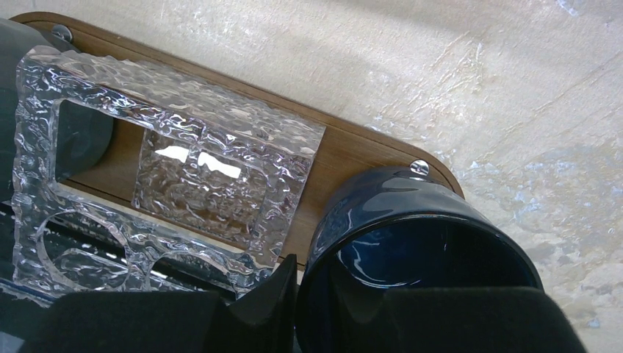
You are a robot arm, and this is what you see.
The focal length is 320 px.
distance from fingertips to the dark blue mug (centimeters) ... 6
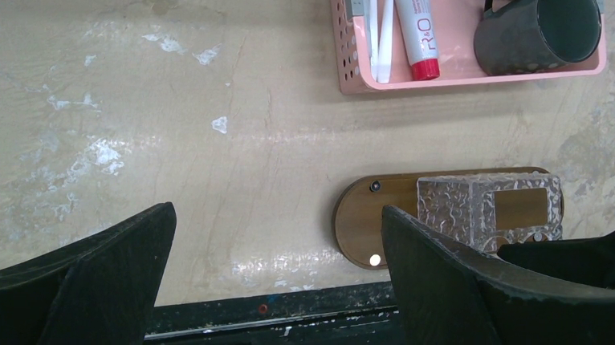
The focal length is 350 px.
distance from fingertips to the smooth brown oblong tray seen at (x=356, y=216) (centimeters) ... 23
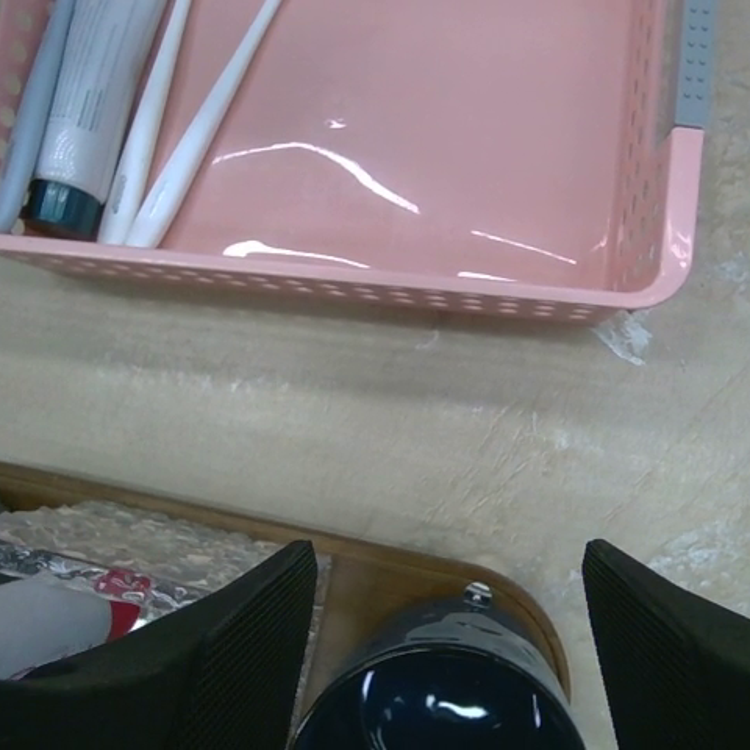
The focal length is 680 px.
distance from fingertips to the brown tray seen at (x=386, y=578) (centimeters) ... 14
